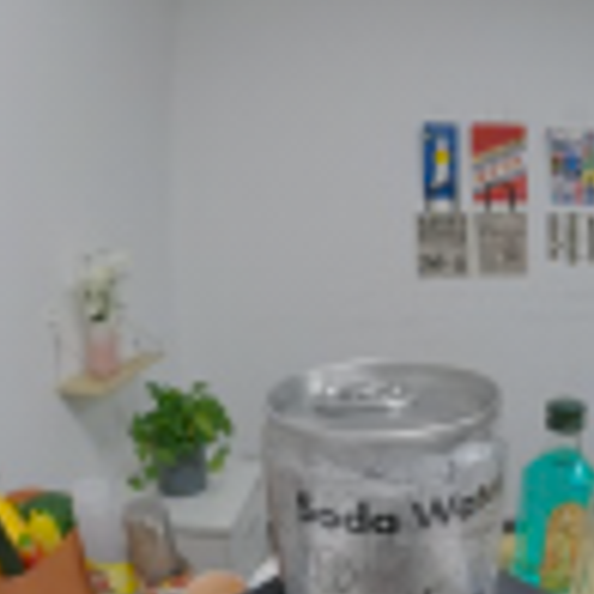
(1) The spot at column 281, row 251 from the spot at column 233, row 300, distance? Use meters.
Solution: 0.26 m
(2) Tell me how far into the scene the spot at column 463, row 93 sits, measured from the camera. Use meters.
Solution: 1.77 m
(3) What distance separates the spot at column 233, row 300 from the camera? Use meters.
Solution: 2.00 m
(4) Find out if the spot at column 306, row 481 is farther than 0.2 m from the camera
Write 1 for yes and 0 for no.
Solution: 0
